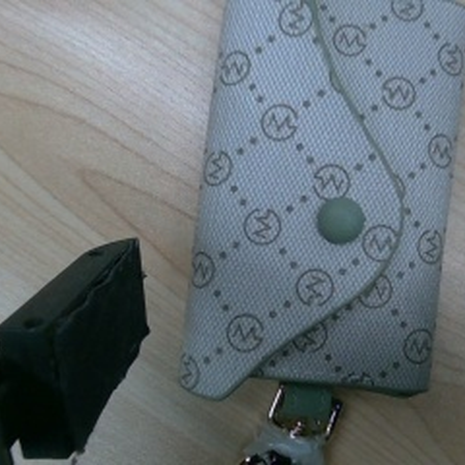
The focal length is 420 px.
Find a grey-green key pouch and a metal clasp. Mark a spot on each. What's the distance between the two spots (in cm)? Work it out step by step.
Grey-green key pouch: pixel (322, 146), depth ≈ 9.7 cm
Metal clasp: pixel (276, 405), depth ≈ 11.5 cm
Difference across the image ≈ 6.8 cm
Depth difference = 11.5 - 9.7 = 1.8 cm
Straight-line distance = √(difference across the image² + depth difference²) = √(6.8² + 1.8²) = 7.0 cm
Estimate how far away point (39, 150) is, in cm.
11.8
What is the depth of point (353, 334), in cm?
9.9
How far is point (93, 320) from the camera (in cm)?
7.2
